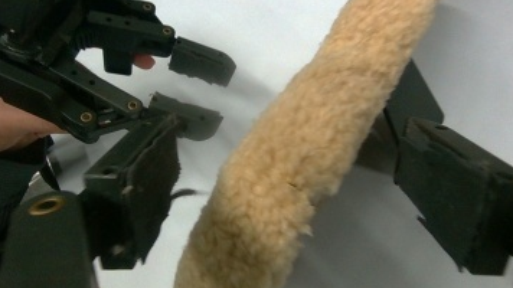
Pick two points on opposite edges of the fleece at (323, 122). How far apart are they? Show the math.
Physical size ≈ 2.8 cm
Endpoints: (279, 96), (360, 143)
Size in pixels = sqrt((360 - 279)^2 + (143 - 96)^2) = 94 px
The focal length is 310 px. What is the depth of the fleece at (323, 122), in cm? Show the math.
Depth = focal length * physical size / size in pixels = 310 * 2.8 / 94 = 9.2 cm
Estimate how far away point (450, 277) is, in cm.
16.1
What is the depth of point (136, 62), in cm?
21.0
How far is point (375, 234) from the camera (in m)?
0.182
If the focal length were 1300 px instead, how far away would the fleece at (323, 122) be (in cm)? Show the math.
Depth = focal length * physical size / size in pixels = 1300 * 2.8 / 94 = 38.7 cm
